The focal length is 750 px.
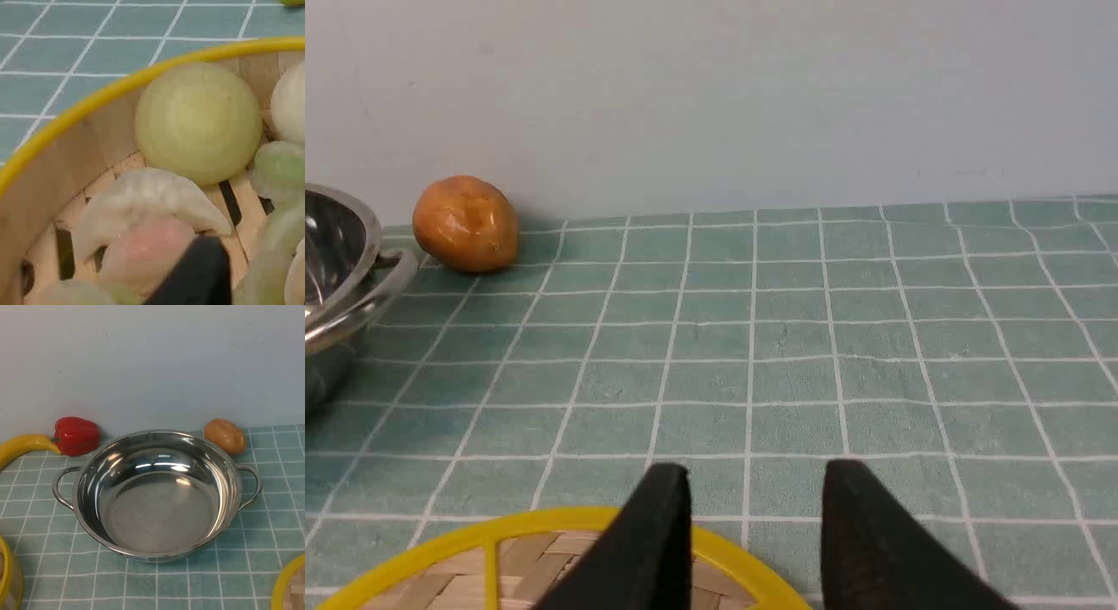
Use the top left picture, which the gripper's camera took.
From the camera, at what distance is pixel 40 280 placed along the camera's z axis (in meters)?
0.324

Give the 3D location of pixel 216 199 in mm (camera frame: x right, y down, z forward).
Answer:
(28, 21, 337)

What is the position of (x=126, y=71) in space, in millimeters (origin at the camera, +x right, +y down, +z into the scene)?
(-15, -46, 439)

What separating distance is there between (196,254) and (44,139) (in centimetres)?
23.8

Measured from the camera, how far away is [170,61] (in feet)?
1.178

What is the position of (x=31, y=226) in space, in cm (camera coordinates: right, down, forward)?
(-5.0, 3.1, 33.7)

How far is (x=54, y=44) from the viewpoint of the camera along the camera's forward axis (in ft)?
1.556

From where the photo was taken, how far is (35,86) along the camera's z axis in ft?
1.456

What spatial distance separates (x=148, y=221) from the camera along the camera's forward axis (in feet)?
1.038

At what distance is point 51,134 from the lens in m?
0.341

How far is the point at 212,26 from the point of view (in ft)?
1.498

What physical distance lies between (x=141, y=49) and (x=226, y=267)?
0.357 metres

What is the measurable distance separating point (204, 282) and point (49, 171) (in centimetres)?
24.8

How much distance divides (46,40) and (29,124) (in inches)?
3.22

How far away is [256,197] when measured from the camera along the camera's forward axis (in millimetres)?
333

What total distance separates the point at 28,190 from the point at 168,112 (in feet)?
0.219

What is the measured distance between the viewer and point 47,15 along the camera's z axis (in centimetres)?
50.2

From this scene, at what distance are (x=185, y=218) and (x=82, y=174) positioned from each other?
62 millimetres
